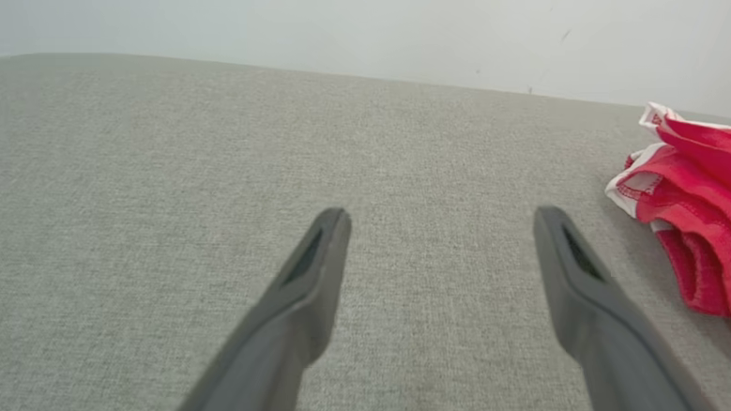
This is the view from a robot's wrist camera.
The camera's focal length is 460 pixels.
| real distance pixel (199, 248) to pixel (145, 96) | 17.9 centimetres. |
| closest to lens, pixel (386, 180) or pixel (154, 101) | Pixel (386, 180). |
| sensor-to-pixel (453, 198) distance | 26.0 centimetres. |
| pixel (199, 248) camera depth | 22.8 centimetres. |
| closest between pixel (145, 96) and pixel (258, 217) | Pixel (258, 217). |
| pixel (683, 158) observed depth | 21.8 centimetres. |
